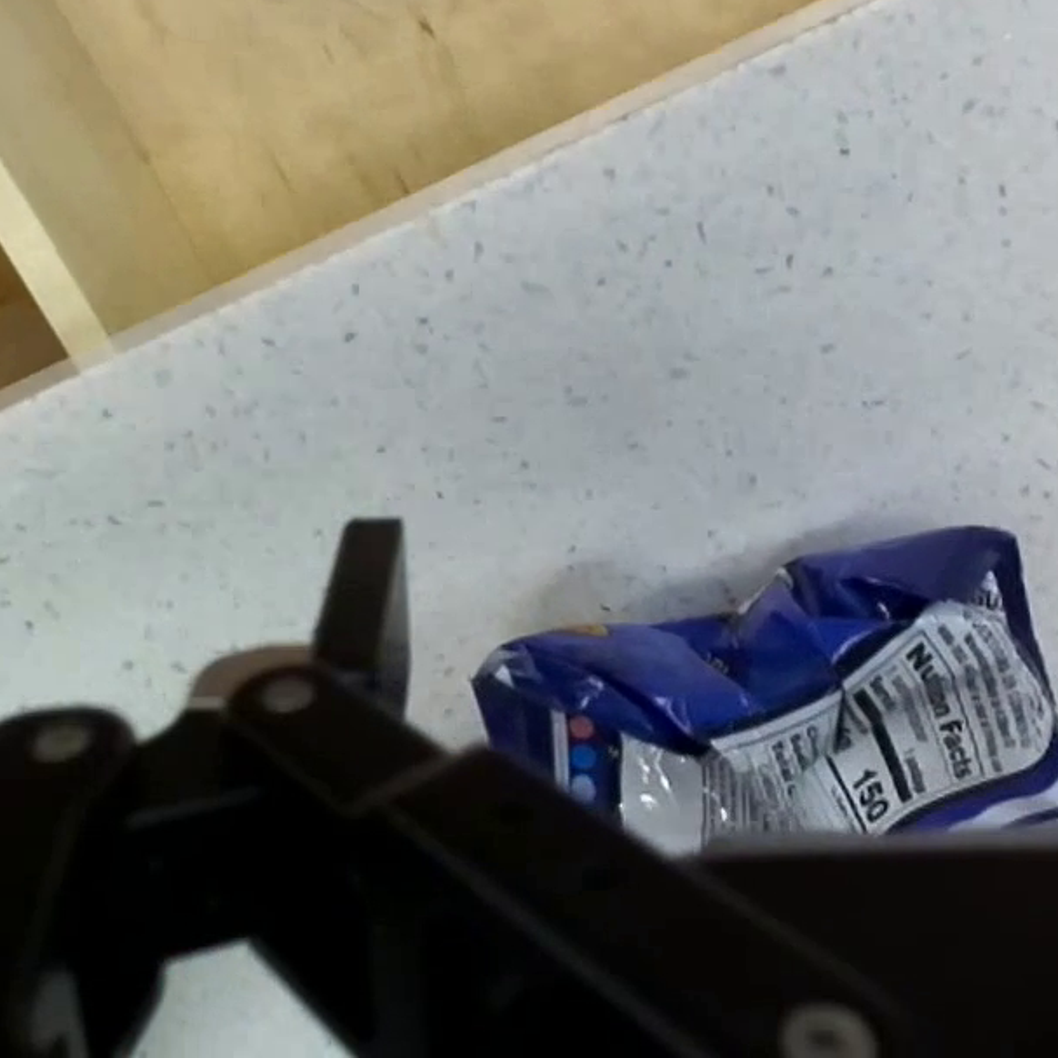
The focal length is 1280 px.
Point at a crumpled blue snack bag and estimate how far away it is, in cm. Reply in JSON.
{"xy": [778, 673], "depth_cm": 25.1}
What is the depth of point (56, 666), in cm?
30.7
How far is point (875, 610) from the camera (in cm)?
25.3
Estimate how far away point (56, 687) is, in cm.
30.9
